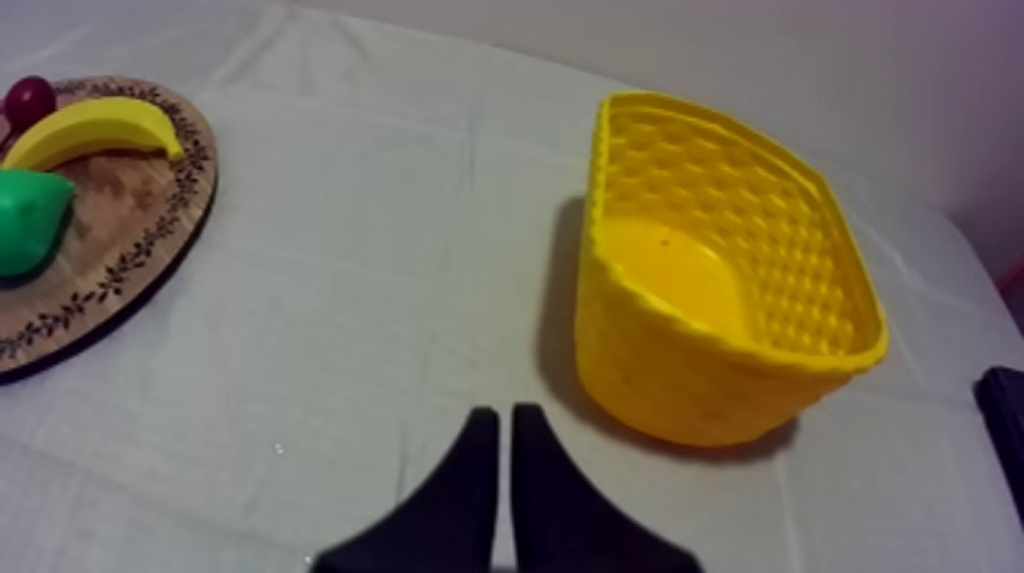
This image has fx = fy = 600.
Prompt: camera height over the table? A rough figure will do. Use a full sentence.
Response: The camera is 262 millimeters above the table.

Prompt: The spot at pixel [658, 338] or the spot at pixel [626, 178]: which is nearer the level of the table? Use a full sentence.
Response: The one that's lower is the spot at pixel [626, 178].

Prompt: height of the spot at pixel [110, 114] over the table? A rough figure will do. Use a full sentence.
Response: The spot at pixel [110, 114] is 34 millimeters above the table.

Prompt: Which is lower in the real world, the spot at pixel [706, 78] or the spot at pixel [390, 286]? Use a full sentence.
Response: The one that's lower is the spot at pixel [390, 286].

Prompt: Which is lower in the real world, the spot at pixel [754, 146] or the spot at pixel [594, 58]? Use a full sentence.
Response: Of the spot at pixel [754, 146] and the spot at pixel [594, 58], the spot at pixel [594, 58] is lower.

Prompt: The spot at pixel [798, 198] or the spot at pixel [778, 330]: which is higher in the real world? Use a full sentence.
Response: Of the spot at pixel [798, 198] and the spot at pixel [778, 330], the spot at pixel [798, 198] is higher.

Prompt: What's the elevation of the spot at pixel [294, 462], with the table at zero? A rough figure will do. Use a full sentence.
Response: The spot at pixel [294, 462] is 0 millimeters above the table.

